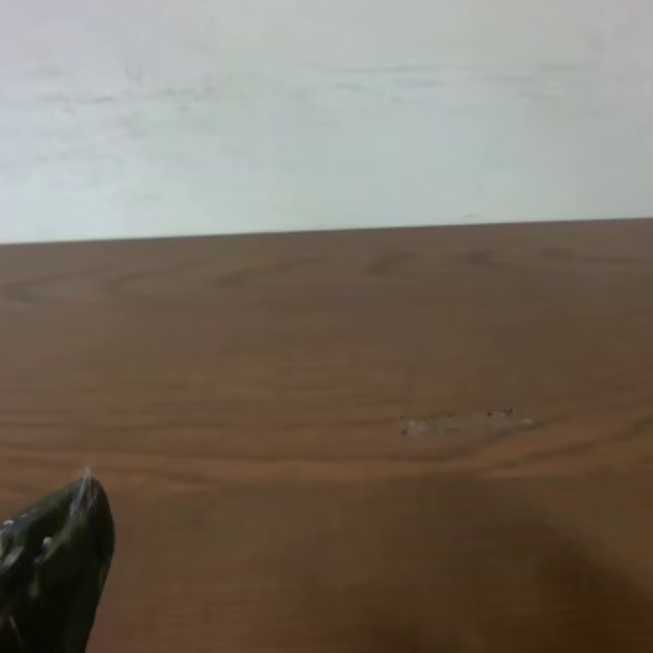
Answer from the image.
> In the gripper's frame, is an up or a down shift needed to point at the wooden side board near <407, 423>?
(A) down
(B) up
A
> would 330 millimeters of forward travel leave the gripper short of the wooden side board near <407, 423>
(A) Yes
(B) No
B
